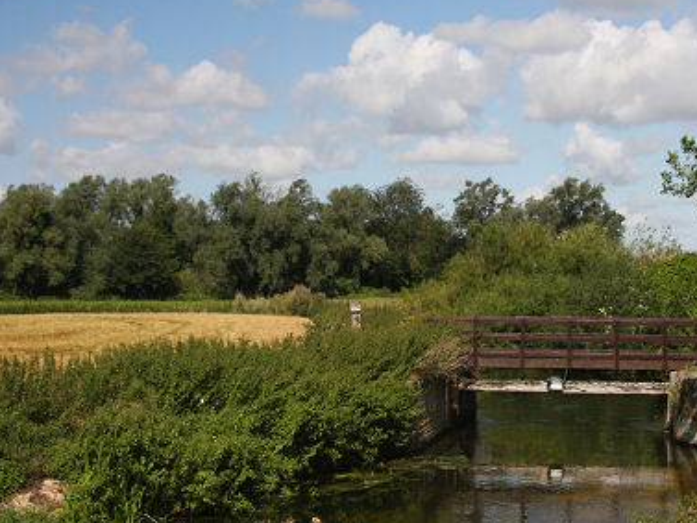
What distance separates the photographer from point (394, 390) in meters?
19.9

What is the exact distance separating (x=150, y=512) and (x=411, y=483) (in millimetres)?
5690

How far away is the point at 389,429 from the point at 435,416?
414cm

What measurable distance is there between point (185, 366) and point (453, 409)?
10051mm

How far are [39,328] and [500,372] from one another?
52.0 ft

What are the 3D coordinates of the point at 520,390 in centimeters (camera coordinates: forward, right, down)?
(2427, 456, 343)

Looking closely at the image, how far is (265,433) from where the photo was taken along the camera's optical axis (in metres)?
17.0

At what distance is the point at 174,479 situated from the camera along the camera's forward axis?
49.1 ft

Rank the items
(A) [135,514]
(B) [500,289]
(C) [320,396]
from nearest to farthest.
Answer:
(A) [135,514], (C) [320,396], (B) [500,289]

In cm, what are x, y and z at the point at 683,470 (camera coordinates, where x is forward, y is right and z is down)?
(1979, 735, 459)

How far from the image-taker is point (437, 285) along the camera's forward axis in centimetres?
3588

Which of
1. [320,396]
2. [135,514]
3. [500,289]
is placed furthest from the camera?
[500,289]

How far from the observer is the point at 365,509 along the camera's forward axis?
16504 mm

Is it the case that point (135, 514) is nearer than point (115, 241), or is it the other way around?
point (135, 514)

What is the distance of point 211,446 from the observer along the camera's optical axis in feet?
50.4

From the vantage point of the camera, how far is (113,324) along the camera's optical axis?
35.4 m

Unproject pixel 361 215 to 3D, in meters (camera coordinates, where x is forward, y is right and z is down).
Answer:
(76.98, 1.10, -3.78)

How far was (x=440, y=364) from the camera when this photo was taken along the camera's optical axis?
22.8 m

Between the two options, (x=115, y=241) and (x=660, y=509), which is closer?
(x=660, y=509)

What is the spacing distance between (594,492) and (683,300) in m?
15.3

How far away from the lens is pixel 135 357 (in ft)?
58.9

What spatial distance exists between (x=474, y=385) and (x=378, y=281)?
4841 cm

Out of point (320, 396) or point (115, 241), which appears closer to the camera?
point (320, 396)
